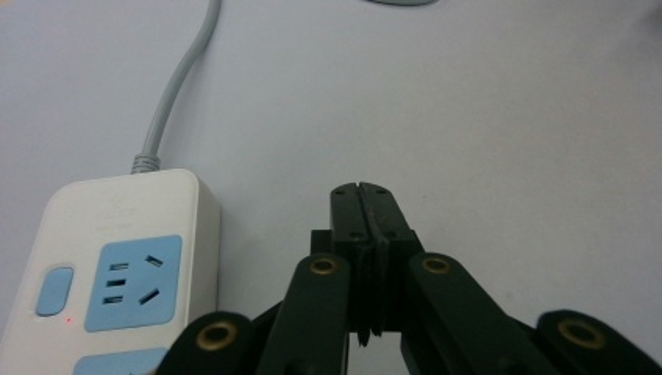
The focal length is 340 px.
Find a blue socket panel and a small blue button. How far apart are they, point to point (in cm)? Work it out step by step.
Blue socket panel: pixel (135, 283), depth ~ 13.2 cm
Small blue button: pixel (53, 289), depth ~ 13.3 cm
Offset across the image ~ 3.3 cm
Depth offset = 13.3 - 13.2 = 0.1 cm
Total distance = sqrt(offset across the image**2 + depth offset**2) = sqrt(3.3**2 + 0.1**2) = 3.3 cm
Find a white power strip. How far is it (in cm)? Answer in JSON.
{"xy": [124, 235], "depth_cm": 14.2}
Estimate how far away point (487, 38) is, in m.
0.225
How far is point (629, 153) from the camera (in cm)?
17.7
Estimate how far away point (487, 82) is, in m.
0.207
